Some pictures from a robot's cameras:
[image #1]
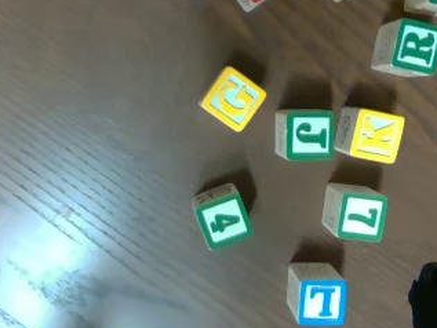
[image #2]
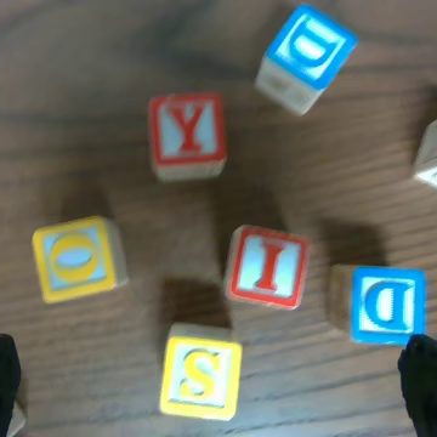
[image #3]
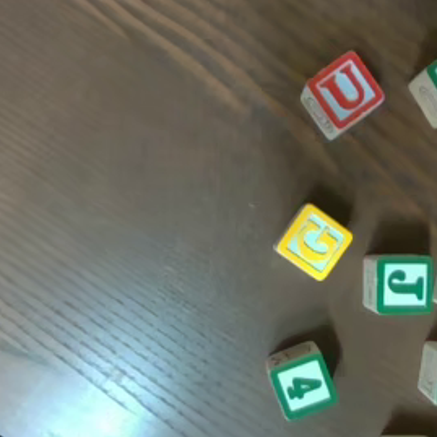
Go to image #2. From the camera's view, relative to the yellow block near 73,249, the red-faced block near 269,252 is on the right.
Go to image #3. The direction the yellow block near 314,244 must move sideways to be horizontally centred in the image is left.
